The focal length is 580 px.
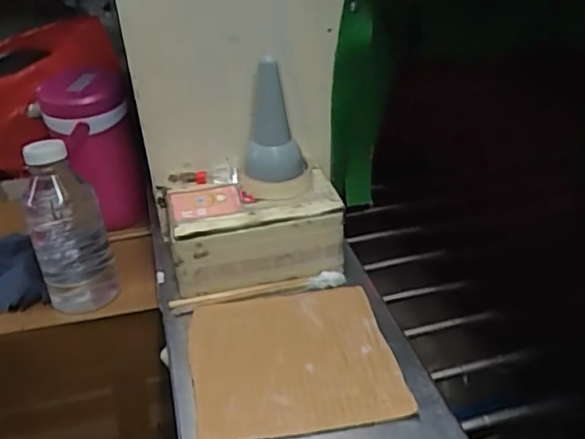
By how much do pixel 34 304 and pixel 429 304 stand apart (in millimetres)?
516

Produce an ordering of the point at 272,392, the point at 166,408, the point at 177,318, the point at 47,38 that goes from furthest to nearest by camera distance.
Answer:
the point at 47,38, the point at 166,408, the point at 177,318, the point at 272,392

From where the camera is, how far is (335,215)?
649 mm

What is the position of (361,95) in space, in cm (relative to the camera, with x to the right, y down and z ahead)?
(9.3, -16.7, 78.3)

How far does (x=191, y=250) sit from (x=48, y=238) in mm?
259

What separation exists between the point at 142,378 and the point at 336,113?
0.46 metres

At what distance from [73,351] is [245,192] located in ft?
1.08

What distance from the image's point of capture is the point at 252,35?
2.180 ft

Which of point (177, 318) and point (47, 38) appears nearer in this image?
point (177, 318)

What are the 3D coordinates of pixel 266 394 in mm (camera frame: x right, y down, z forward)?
(-23, 157, 527)

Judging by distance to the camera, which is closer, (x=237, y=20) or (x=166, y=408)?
(x=237, y=20)

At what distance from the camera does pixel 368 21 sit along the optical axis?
26.56 inches

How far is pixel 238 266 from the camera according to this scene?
0.65m

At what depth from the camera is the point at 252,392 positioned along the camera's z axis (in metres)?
0.53

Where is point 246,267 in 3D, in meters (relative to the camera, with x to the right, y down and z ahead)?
(-0.051, 0.054, 0.649)

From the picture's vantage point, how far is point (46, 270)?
2.522ft

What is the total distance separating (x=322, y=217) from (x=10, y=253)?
0.49 metres

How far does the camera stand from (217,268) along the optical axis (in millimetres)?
642

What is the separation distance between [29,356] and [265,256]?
36.1 centimetres

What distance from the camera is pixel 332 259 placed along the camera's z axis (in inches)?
26.40

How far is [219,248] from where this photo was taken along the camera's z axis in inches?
24.79

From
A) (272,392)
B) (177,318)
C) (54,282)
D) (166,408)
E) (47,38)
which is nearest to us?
(272,392)

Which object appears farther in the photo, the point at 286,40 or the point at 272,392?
the point at 286,40
